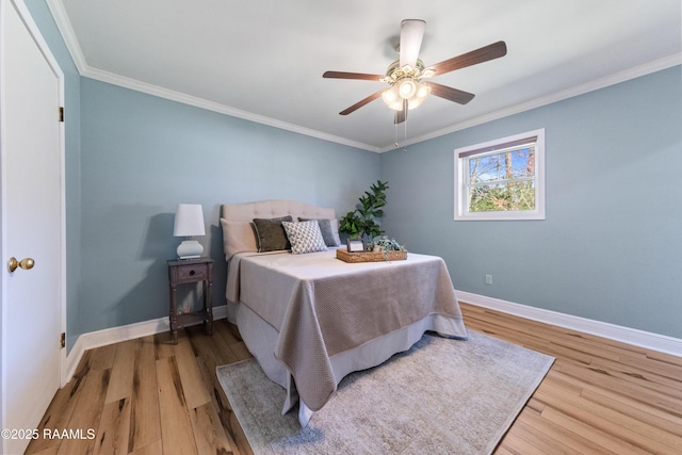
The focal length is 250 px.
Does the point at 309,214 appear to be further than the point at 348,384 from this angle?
Yes

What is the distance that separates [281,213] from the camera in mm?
3301

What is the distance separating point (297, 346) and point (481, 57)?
203cm

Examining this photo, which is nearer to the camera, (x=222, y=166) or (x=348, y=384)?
(x=348, y=384)

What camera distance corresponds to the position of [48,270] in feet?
4.88

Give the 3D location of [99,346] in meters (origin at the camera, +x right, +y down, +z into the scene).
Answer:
(-2.14, 1.06, 2.20)

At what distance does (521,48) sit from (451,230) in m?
2.22

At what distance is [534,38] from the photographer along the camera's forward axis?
186cm

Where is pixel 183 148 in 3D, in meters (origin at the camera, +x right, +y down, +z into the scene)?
(-1.71, -0.86, 2.70)

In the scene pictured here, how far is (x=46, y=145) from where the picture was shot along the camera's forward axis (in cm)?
146

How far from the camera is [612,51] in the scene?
2014mm

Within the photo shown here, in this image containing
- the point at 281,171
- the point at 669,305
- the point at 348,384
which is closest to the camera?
the point at 348,384

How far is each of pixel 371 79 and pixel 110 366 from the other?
9.50ft

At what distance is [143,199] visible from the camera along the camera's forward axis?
2469 mm

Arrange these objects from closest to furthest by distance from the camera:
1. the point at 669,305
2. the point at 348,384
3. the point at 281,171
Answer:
the point at 348,384 < the point at 669,305 < the point at 281,171

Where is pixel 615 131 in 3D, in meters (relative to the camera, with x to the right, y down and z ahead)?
(2.62, -0.91, 2.37)

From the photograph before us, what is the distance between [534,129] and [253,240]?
11.4 feet

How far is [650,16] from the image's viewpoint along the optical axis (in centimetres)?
167

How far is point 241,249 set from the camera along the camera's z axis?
8.91ft

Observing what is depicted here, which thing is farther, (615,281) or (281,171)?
(281,171)

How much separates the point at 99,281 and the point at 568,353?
4.18m

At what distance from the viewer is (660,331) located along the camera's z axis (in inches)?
84.8

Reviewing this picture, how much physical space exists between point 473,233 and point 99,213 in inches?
164
